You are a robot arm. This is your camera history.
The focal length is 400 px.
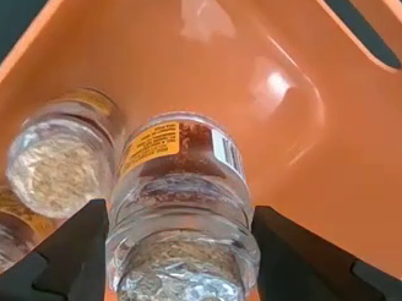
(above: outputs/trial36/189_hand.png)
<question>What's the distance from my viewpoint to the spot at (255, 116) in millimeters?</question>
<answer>188 millimetres</answer>
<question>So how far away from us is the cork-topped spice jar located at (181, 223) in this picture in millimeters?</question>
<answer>90 millimetres</answer>
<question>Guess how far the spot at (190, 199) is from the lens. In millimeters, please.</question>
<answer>95 millimetres</answer>
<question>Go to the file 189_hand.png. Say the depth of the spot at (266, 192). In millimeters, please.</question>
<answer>200 millimetres</answer>
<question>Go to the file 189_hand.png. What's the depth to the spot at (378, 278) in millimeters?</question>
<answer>70 millimetres</answer>
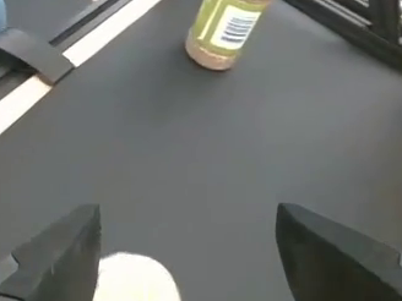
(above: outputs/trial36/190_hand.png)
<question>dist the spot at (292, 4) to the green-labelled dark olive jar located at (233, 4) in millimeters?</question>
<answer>186 millimetres</answer>
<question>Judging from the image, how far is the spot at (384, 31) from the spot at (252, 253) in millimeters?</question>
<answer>303 millimetres</answer>
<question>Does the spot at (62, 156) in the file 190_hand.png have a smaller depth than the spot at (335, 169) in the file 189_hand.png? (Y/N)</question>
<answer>N</answer>
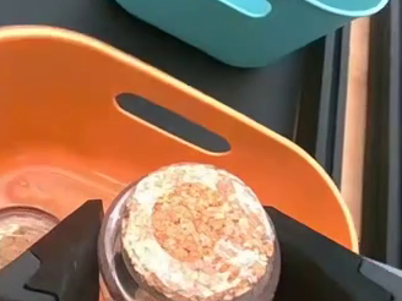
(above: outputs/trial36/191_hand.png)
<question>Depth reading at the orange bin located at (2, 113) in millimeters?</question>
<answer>140 millimetres</answer>
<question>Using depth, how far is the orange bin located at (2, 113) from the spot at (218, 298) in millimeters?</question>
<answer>111 millimetres</answer>
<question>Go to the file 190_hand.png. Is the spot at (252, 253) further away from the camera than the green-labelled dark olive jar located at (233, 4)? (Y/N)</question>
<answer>N</answer>
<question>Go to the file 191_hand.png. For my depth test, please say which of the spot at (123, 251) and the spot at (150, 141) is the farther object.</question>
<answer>the spot at (150, 141)</answer>
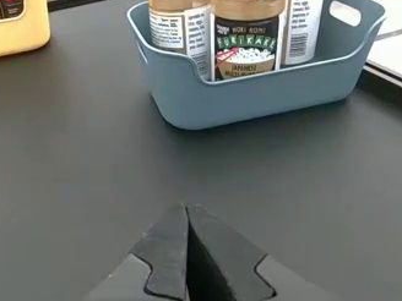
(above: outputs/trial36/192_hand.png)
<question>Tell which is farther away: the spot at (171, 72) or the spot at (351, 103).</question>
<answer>the spot at (351, 103)</answer>
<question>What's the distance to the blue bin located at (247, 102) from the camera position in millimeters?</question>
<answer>334 millimetres</answer>
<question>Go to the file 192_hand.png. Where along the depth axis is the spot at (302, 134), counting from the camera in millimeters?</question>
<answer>338 millimetres</answer>
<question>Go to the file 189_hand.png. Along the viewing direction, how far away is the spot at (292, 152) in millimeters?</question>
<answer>193 millimetres</answer>
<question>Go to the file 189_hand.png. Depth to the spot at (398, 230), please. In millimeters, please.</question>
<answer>142 millimetres</answer>
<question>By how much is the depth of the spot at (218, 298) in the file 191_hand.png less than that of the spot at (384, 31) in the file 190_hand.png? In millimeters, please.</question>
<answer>354 millimetres</answer>
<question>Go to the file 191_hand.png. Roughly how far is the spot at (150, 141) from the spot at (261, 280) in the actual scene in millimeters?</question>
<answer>93 millimetres</answer>
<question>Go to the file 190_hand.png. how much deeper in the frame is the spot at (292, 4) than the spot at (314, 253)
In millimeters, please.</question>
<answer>353 millimetres</answer>
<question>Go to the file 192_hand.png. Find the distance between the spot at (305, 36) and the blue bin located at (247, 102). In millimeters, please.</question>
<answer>106 millimetres</answer>
